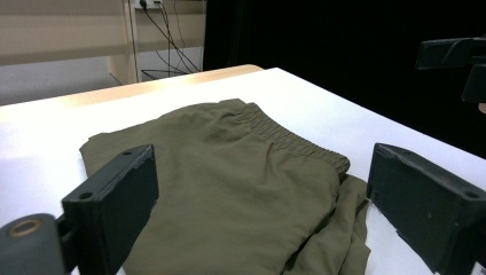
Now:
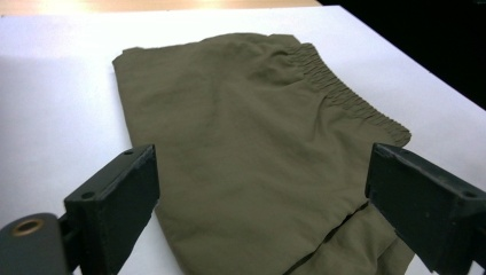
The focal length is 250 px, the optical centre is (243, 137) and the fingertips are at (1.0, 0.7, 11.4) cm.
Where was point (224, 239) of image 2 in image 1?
out of view
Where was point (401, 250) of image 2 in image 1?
[355, 261]
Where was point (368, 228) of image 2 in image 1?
[323, 248]
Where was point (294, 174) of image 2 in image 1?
[252, 215]
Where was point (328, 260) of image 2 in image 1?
out of view
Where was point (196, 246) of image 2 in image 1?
out of view
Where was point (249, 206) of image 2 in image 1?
[214, 252]
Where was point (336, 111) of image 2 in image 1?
[283, 154]
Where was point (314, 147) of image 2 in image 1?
[267, 187]
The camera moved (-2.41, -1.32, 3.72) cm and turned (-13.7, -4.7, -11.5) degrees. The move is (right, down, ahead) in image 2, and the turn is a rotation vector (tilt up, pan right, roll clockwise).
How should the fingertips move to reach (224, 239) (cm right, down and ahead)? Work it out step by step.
Same point in image 1: out of view, so can't triangulate
Estimated depth ≈ 16.9 cm
Right of the camera = (x − centre x) × depth / focal length = (224 − 243) × 16.9 / 250 = -1.3 cm
Down from the camera = (y − centre y) × depth / focal length = (239 − 137) × 16.9 / 250 = 6.9 cm
From the fingertips = (right, down, depth) − fingertips = (-1.3, 6.9, 16.9) − (1.0, 0.7, 11.4) = (-2.3, 6.2, 5.5) cm
Between the fingers? no
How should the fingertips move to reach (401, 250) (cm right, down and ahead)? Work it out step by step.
Same point in image 1: (355, 261)
Lens distortion: small
Corrected for the turn = (355, 261) rotated by (13.7, 4.7, 11.5) degrees = (349, 216)
Parallax in x = 349 − 401 = -52 px
Pixels from centre = 349 − 243 = 106 px
Depth = (focal length × move right − pixels from centre × move ahead) / parallax = (250 × (-2.41) − 106 × 3.72) / (-52) = (-602.5 − 394.32) / (-52) = -996.82 / (-52) = 19.2 cm
Right of the camera ≈ 12.4 cm
Down from the camera ≈ 8.8 cm
From the fingertips = (right, down, depth) − fingertips = (12.4, 8.8, 19.2) − (1.0, 0.7, 11.4) = (11.4, 8.1, 7.8) cm
Between the fingers? no
